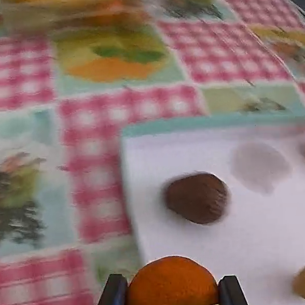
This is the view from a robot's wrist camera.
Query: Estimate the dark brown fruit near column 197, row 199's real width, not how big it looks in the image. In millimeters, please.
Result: My estimate is 45 millimeters.
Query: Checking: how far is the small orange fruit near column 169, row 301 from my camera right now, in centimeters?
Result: 11 centimeters.
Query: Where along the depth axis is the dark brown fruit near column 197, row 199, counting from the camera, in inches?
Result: Maybe 8 inches.
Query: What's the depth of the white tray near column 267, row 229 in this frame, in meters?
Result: Roughly 0.23 meters.
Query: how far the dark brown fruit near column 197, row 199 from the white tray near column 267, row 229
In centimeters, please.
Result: Straight line: 7 centimeters.
